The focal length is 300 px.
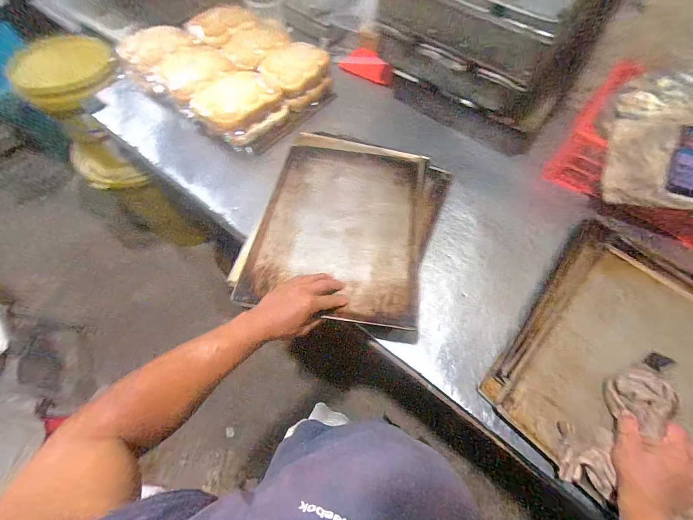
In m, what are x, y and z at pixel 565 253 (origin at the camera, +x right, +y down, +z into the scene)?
(0.494, -0.014, 0.679)

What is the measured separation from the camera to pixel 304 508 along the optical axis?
0.734 ft

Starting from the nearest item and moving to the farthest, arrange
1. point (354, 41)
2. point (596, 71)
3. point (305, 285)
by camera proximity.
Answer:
point (305, 285) < point (596, 71) < point (354, 41)

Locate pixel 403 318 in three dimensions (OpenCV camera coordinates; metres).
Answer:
(0.100, 0.102, 0.526)

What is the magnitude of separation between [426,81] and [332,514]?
0.935 meters

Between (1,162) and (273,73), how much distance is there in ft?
7.651

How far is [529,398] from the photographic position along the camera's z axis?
529 mm

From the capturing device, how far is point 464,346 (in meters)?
0.585

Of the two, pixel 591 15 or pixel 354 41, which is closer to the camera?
pixel 591 15

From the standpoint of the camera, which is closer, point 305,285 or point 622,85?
point 305,285

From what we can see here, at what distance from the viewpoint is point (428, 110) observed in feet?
2.836

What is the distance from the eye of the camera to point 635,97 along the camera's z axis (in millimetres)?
664

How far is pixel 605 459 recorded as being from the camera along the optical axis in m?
0.468

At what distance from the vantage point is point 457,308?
62.1 centimetres

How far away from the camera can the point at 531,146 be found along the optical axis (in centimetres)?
78.2

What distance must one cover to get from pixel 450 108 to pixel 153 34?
828 millimetres

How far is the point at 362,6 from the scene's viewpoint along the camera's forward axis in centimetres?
90.8

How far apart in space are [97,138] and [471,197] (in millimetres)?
1218

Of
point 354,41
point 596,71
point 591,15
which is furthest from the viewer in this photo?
point 354,41

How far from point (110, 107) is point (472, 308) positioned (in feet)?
3.462

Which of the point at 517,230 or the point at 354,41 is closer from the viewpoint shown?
the point at 517,230

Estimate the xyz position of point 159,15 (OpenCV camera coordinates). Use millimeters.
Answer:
(-649, -849, 1043)

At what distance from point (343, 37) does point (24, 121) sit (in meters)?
1.834
